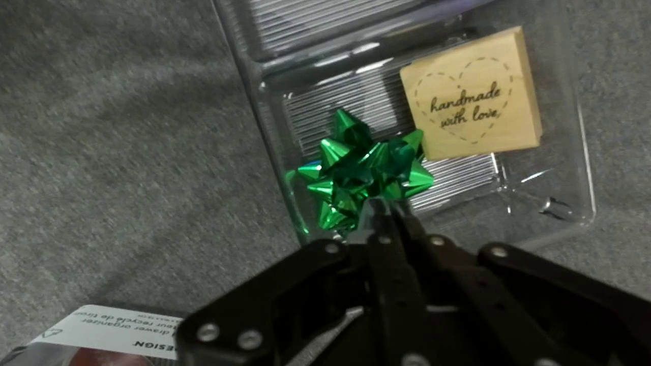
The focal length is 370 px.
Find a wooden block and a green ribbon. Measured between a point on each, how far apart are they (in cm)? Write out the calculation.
Wooden block: pixel (470, 97), depth ≈ 17.0 cm
Green ribbon: pixel (373, 167), depth ≈ 17.5 cm
Gap in the image plane ≈ 5.3 cm
Depth gap = 17.5 - 17.0 = 0.5 cm
Distance = √(gap in the image plane² + depth gap²) = √(5.3² + 0.5²) = 5.3 cm
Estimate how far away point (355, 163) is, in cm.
17.8
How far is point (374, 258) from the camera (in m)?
0.113
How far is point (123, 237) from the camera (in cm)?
20.9
